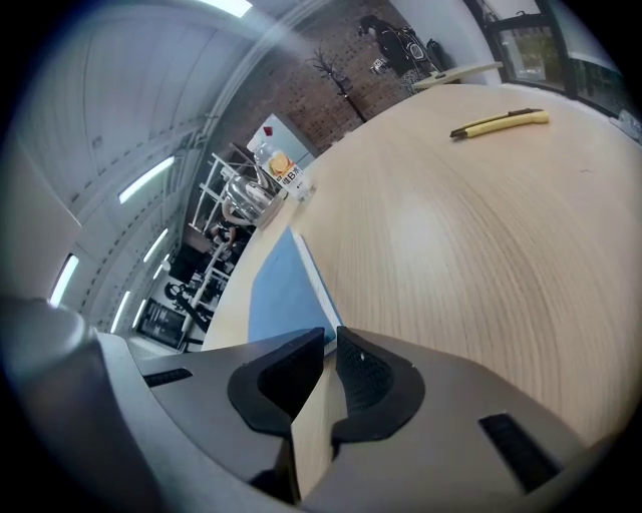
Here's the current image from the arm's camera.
Operator: From the camera's viewpoint, is pixel (345, 274) closer in than pixel (338, 129)? Reply YES or NO.
Robot: YES.
Operator: Any idea how far pixel (338, 129) is from pixel (221, 181)? Roughly is fine.
Robot: 294 centimeters.
Operator: What distance separates pixel (268, 148) from the camera? Roughly is fine.
Robot: 29 centimeters.
Operator: pixel (221, 181) or pixel (429, 184) nearer to camera
Robot: Pixel (429, 184).
Operator: Please tell me the depth of pixel (433, 311) as seen from the camera. Roughly is fine.
Robot: 9 centimeters.
Operator: Checking: how far is pixel (453, 184) from my camera right now? Roughly is fine.
Robot: 12 centimeters.
